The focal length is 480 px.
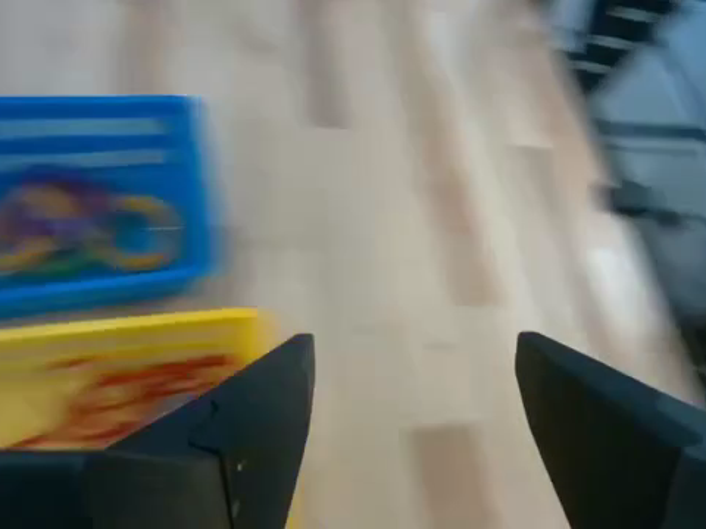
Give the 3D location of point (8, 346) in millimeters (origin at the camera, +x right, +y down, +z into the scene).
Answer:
(-152, 36, 216)

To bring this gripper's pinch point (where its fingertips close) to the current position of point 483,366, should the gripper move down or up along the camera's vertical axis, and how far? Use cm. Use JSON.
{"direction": "down", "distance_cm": 4.9}

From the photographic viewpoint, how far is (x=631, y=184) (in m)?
0.406

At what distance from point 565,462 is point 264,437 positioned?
53 mm

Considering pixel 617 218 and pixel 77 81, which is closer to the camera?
pixel 77 81

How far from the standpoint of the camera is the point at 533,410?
3.75 inches

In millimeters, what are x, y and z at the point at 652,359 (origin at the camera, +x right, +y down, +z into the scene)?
(227, 72, 346)

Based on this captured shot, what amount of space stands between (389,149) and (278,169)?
0.294 feet

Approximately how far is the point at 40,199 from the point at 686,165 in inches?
75.38

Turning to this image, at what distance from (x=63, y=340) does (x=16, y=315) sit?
4.7cm

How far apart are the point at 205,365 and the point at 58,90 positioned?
22.0 cm

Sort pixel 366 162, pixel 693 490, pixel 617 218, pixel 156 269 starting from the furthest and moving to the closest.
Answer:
pixel 617 218 → pixel 366 162 → pixel 156 269 → pixel 693 490

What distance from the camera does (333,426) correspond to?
0.280 metres

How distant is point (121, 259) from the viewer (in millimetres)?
280

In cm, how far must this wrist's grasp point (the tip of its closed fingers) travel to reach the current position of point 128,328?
16.7

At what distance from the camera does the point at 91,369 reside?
25.2cm

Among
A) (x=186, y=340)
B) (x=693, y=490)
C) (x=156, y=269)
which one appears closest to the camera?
(x=693, y=490)

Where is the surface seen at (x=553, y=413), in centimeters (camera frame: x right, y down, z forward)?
(3.7, 2.8, 8.6)

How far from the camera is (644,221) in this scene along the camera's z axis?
40.5 cm

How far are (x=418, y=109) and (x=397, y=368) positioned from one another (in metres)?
0.220

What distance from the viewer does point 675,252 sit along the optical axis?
119.7 cm

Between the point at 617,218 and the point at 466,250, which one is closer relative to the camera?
the point at 466,250

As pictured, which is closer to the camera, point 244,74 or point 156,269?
point 156,269

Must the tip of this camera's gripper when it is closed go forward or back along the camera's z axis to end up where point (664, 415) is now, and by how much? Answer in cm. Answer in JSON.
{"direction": "back", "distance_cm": 4.4}

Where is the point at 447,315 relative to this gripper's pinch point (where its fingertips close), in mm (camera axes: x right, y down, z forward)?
(50, 15, 217)

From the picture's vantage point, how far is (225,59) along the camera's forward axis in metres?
0.376

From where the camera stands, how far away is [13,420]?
24.5cm
